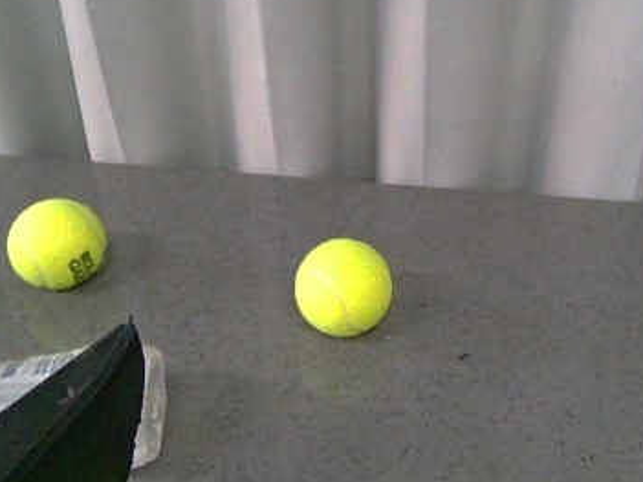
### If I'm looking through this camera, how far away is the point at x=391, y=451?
Depth: 44.1cm.

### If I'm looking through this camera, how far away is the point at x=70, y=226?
Depth: 55.9cm.

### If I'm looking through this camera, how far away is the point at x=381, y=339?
Depth: 52.1cm.

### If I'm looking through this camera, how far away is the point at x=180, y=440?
Depth: 45.6cm.

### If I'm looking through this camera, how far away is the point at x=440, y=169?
Depth: 68.6cm.

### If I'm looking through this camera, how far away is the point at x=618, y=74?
Depth: 59.9cm.

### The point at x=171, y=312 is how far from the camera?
55.7cm.

